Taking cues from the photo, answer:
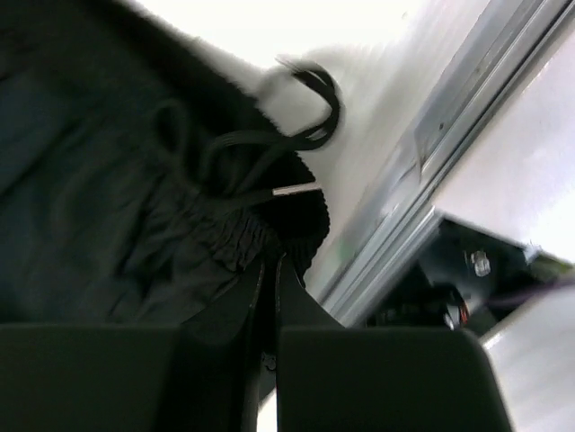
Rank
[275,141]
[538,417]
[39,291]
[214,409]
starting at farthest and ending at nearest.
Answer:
[538,417], [39,291], [275,141], [214,409]

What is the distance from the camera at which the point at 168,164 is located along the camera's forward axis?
0.205m

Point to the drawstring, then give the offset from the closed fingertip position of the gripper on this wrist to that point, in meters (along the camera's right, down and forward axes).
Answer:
(301, 135), offset (0.014, -0.063, 0.042)

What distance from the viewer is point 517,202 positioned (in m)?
0.219

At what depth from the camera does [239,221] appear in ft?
0.656

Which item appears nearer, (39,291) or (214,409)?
(214,409)

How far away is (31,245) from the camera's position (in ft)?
0.808

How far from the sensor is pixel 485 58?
18.1 centimetres

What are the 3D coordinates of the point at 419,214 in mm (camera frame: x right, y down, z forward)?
(89, -5, 239)

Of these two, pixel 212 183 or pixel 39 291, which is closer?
pixel 212 183

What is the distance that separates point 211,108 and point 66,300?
195 mm

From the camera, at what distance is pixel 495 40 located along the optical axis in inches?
6.93

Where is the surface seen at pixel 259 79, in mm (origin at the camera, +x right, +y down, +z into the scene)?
(-15, -74, 184)

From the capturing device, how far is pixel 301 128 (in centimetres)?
19.9

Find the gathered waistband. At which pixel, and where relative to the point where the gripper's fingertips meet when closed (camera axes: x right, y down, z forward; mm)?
(243, 239), offset (-20, -6, 54)

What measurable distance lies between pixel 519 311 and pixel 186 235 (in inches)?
10.33

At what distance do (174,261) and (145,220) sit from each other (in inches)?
1.30

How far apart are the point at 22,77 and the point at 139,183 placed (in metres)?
0.080

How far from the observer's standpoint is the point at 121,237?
0.782ft
